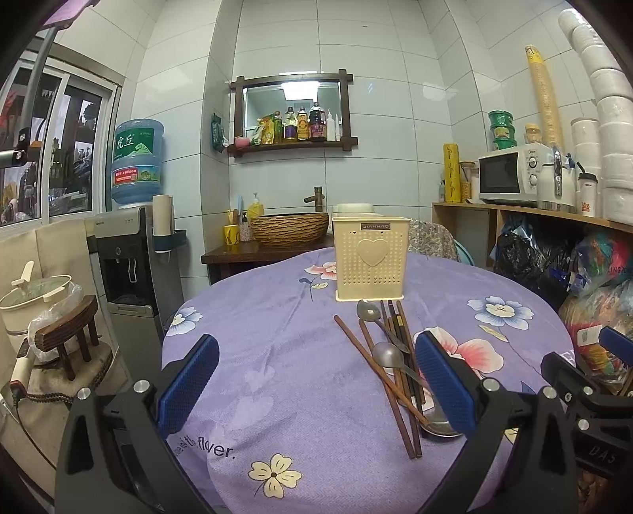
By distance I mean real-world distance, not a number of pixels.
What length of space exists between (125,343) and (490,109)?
91.36 inches

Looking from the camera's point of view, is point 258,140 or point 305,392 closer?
point 305,392

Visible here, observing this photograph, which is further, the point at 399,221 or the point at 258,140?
the point at 258,140

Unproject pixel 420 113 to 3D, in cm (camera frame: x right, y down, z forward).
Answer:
(69.2, -101.7, 127.5)

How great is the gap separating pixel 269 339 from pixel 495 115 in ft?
4.580

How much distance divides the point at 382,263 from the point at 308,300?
0.156 meters

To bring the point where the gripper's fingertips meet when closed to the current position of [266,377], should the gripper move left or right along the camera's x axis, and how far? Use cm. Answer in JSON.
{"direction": "left", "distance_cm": 5.6}

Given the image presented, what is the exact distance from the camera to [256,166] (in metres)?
1.362

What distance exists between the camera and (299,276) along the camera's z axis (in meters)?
0.610

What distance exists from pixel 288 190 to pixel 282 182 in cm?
6.0

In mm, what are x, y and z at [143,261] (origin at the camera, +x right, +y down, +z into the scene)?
(-701, -17, 796)

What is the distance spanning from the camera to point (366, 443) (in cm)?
15.6

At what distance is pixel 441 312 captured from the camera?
37.5cm

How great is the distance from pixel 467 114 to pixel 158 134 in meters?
1.717

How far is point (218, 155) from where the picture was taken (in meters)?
1.176

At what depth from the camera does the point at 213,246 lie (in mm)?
1163

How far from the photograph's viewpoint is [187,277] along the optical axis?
1.097m

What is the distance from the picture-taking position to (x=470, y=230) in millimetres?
1282

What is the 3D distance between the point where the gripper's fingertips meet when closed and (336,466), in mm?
117

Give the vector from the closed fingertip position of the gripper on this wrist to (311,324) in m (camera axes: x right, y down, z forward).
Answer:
(-0.008, 0.057, 0.242)

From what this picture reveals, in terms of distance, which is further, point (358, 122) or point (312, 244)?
point (358, 122)

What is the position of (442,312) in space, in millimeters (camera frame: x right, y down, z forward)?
(219, 81, 378)

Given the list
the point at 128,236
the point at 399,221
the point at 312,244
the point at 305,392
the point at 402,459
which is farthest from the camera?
the point at 312,244

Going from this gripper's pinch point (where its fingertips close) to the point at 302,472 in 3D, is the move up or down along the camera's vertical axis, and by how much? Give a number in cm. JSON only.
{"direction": "down", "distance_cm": 11.8}

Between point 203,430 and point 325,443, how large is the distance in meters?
0.108

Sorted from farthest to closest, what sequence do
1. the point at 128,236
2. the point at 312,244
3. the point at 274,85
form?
the point at 274,85
the point at 312,244
the point at 128,236

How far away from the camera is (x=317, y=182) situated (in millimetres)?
1395
